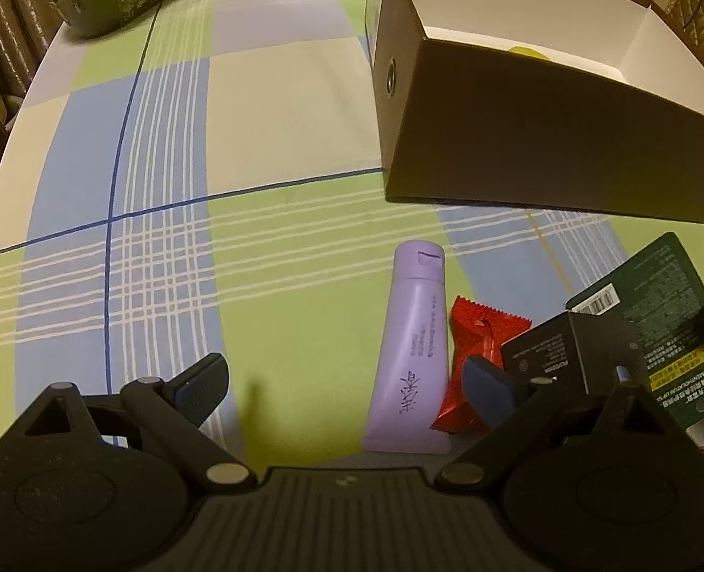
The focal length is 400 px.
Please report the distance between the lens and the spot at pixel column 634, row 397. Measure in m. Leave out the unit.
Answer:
0.079
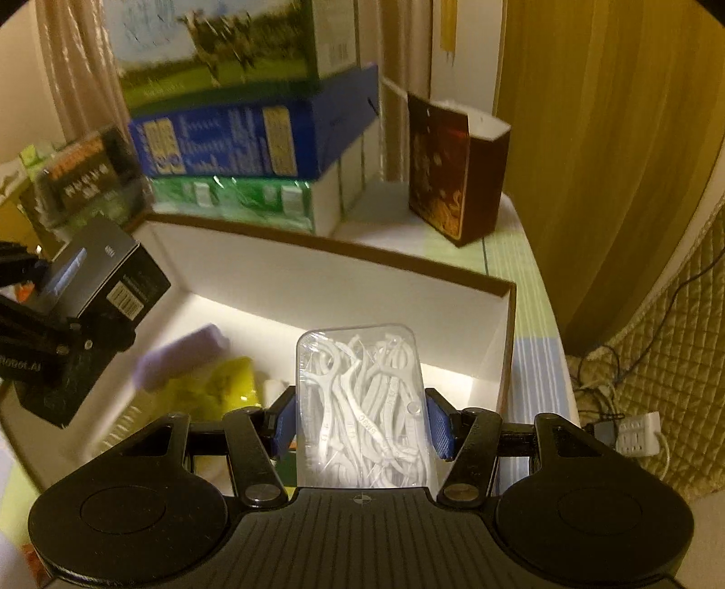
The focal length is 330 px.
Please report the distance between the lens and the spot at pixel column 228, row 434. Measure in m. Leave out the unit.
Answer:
0.079
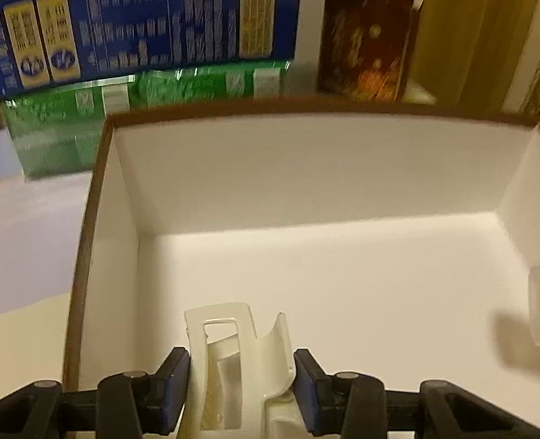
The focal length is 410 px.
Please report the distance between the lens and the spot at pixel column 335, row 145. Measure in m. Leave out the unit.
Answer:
0.284
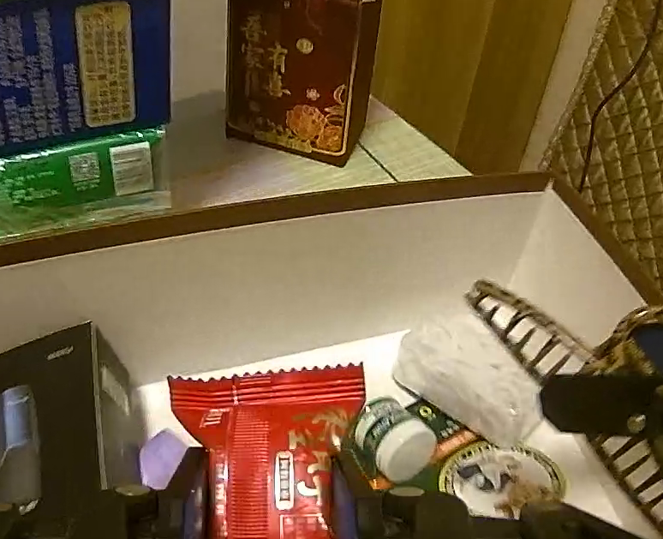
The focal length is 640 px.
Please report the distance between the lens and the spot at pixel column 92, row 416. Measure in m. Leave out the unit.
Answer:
0.251
